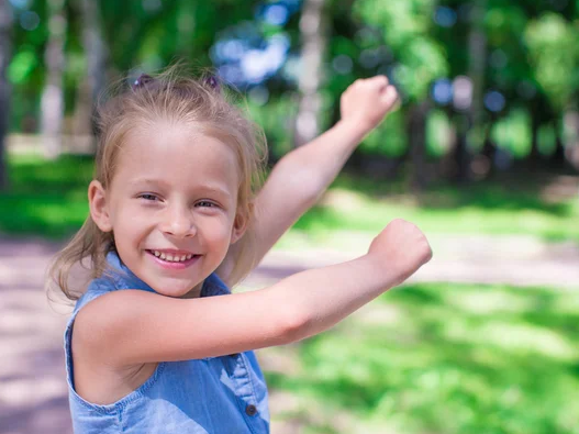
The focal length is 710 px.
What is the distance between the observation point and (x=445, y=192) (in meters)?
16.8

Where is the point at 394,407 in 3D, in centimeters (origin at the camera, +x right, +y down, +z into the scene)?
(54, 97, 362)

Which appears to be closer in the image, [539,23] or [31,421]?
[31,421]

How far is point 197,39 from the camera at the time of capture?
16.1m

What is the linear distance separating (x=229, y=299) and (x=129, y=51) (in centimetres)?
1748

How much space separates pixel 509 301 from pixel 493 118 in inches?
781

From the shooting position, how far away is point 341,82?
50.0 ft

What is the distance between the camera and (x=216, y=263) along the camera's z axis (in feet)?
4.25

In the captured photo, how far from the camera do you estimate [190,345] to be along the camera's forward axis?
1177mm

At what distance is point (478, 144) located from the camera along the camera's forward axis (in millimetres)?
24644

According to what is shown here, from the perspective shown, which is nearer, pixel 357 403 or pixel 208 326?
pixel 208 326

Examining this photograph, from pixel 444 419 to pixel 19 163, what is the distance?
51.8 ft

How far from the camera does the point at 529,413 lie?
12.1ft

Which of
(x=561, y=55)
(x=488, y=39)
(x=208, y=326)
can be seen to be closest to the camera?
(x=208, y=326)

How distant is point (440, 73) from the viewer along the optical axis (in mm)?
12583

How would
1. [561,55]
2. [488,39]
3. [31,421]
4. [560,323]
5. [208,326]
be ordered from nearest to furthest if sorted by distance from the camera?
[208,326]
[31,421]
[560,323]
[561,55]
[488,39]

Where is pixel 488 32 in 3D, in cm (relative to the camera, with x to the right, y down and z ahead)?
(456, -423, 1621)

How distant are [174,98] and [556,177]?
24.8m

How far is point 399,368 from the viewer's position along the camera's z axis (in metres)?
4.20

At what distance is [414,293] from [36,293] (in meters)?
3.10

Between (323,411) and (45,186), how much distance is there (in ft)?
33.8

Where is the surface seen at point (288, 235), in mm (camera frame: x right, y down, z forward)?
(-15, 253, 9578)

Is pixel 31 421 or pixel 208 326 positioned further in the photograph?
pixel 31 421
